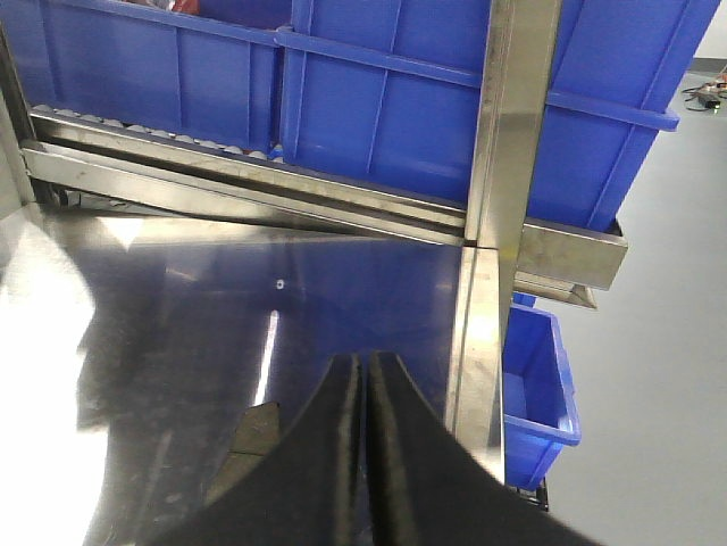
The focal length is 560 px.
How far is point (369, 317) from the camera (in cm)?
54.3
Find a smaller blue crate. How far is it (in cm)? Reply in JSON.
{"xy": [528, 408], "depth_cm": 126.4}
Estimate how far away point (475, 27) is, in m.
0.624
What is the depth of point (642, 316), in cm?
172.5
